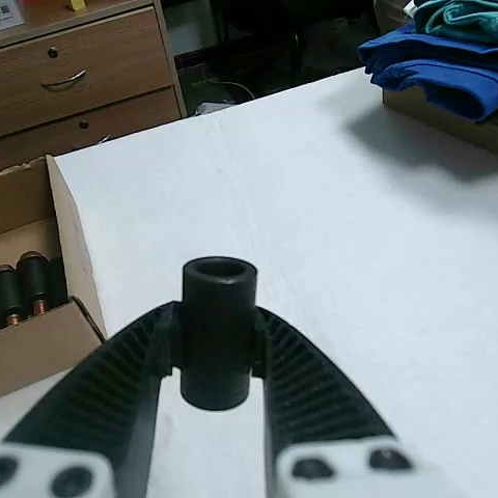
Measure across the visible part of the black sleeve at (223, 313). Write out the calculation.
Actual size: about 4.4 cm
Edges: (220, 410), (225, 258)
Apparent size = sqrt((225 - 220)^2 + (410 - 258)^2) = 152 px
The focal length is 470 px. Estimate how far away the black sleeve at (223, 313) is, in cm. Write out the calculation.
Depth = focal length * actual size / apparent size = 470 * 4.4 / 152 = 13.6 cm
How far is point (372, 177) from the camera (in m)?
0.332
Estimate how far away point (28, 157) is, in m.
1.086
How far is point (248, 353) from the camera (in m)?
0.135
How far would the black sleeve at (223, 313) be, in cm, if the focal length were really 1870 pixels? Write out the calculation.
Depth = focal length * actual size / apparent size = 1870 * 4.4 / 152 = 54.1 cm
